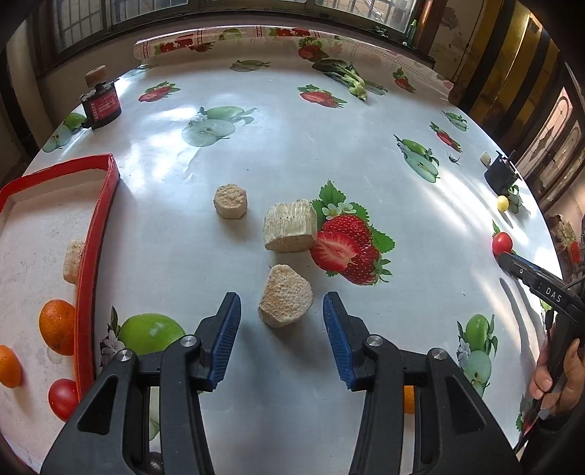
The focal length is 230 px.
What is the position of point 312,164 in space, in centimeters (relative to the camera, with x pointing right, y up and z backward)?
(3.1, 7.3, -20.9)

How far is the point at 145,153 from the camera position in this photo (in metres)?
0.197

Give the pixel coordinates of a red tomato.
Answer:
[62,398]

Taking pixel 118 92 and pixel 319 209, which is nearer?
pixel 319 209

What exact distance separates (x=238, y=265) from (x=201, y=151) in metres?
0.128

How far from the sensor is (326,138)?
23.7 centimetres

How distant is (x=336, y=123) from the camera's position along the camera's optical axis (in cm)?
26.0

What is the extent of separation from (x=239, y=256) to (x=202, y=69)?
1.377 ft

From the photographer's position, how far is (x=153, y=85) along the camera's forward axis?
297mm

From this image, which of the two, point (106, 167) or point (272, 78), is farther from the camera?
point (272, 78)

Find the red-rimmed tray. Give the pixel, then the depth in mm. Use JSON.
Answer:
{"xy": [96, 234], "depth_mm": 122}

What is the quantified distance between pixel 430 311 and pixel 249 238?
15.5 centimetres

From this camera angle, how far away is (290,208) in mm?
139

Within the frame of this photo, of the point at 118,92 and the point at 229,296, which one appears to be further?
the point at 118,92

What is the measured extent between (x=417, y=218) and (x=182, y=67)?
1.732 ft

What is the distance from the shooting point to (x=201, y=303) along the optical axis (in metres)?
0.132

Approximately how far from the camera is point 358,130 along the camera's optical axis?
25.8 centimetres

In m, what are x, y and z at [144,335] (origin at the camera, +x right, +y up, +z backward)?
(-0.087, -0.061, -0.115)

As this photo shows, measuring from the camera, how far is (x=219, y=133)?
8.69 inches
